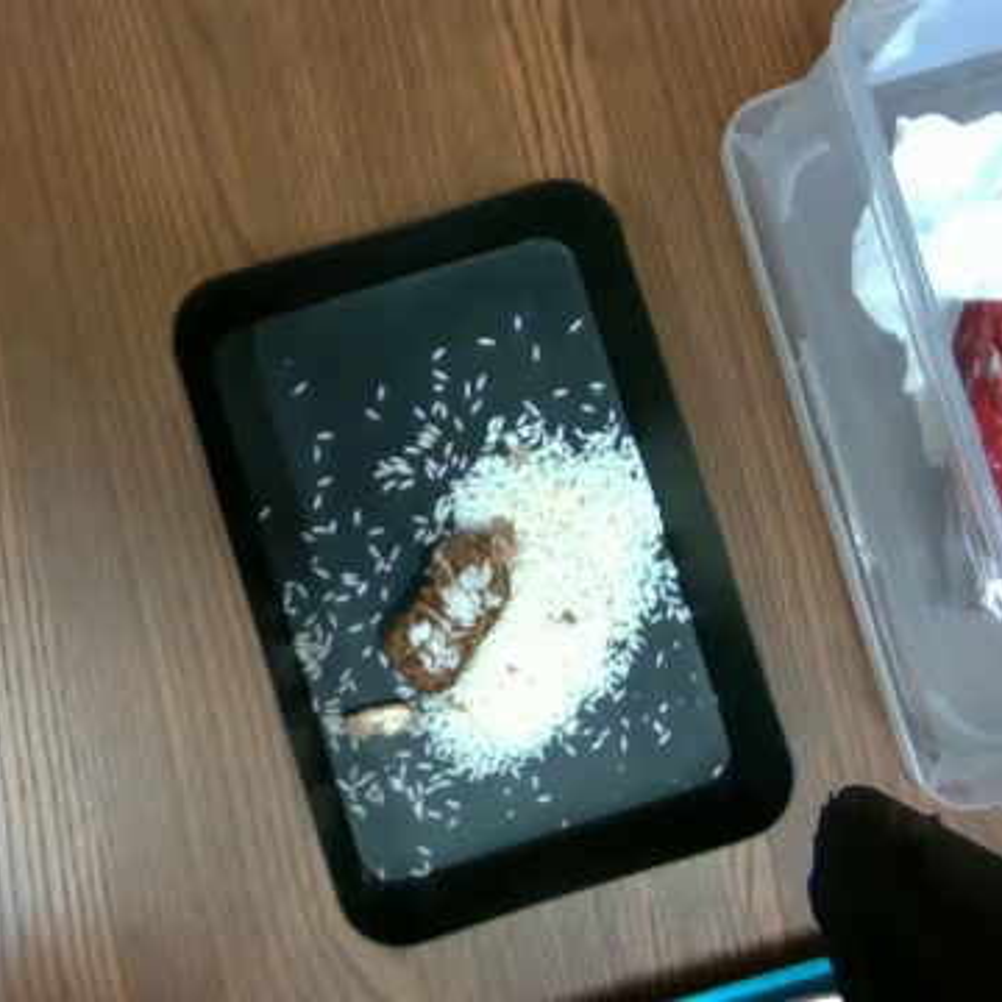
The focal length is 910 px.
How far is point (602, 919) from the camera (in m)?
0.387
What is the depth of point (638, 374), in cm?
39.0
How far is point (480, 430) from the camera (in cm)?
39.5
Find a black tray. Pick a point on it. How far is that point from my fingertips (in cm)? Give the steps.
Where the fingertips would meet: at (379, 824), depth ≈ 9.5 cm
Black tray: at (324, 324), depth ≈ 39.6 cm
Forward = object depth - fingertip depth = 39.6 - 9.5 = 30.1 cm
Right of the fingertips ≈ -2.7 cm
Down from the fingertips ≈ -11.3 cm
Distance = √(forward² + right² + down²) = √(30.1² + (-2.7)² + (-11.3)²) = 32.3 cm
